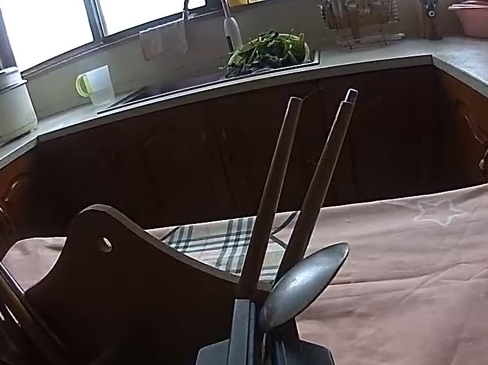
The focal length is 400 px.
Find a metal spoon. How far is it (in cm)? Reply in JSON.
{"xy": [310, 276], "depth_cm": 11.2}
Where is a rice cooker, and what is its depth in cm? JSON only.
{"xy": [4, 107], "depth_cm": 137.4}
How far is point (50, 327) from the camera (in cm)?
17.7
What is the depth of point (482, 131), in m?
0.753
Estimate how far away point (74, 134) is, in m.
1.327
